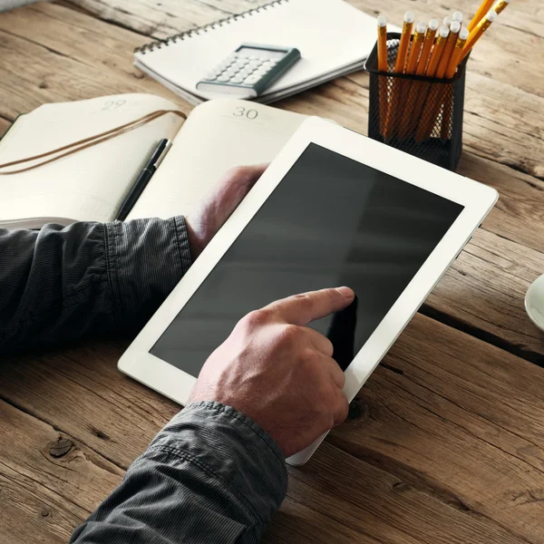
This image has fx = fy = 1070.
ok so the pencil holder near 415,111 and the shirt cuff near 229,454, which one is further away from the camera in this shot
The pencil holder is farther.

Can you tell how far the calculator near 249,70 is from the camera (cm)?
It's roughly 111.7 centimetres from the lens.

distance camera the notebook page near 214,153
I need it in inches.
Somewhere near 39.4 inches.

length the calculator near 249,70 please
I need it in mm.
114 millimetres.

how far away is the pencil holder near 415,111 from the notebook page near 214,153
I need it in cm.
That's roughly 19.0 centimetres.

